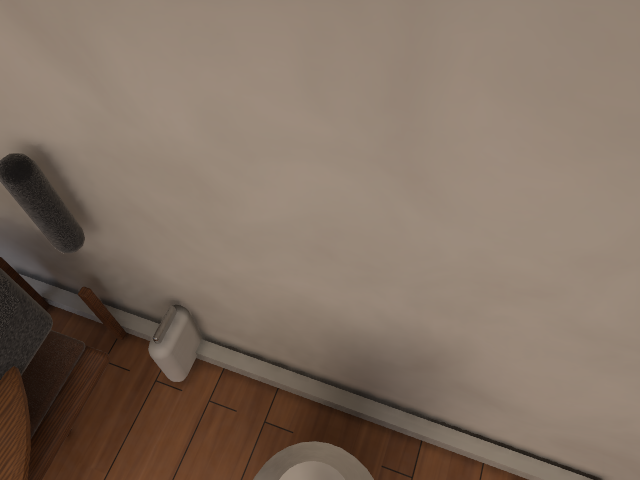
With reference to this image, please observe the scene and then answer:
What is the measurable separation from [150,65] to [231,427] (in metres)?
1.583

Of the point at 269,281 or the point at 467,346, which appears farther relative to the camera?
the point at 269,281

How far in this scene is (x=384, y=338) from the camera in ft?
5.377

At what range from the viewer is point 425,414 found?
6.969 ft

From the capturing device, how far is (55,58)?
1056 mm

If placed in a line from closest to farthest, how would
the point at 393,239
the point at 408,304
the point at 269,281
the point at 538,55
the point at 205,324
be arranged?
1. the point at 538,55
2. the point at 393,239
3. the point at 408,304
4. the point at 269,281
5. the point at 205,324

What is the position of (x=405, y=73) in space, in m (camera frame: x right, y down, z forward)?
(0.122, -0.238, 0.794)

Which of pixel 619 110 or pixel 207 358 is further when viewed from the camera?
pixel 207 358

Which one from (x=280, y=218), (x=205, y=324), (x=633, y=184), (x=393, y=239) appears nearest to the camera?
(x=633, y=184)

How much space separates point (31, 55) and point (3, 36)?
0.056 meters

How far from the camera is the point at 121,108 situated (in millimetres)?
1119

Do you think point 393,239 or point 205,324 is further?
point 205,324

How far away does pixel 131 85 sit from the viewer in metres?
1.044

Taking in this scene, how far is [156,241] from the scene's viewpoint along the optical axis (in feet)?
5.350

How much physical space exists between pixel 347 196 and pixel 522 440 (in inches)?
53.68

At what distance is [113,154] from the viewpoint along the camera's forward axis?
128.8 cm

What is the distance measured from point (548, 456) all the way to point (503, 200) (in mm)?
1474

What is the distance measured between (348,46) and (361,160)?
0.244 m

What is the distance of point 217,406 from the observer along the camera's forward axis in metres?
2.209

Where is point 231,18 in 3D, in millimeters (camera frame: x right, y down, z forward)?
(-131, -328, 822)

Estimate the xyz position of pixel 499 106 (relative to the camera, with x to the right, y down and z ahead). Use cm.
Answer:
(25.4, -18.9, 78.5)

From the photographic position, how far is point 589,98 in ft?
2.372

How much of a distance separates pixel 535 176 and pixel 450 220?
20.6cm
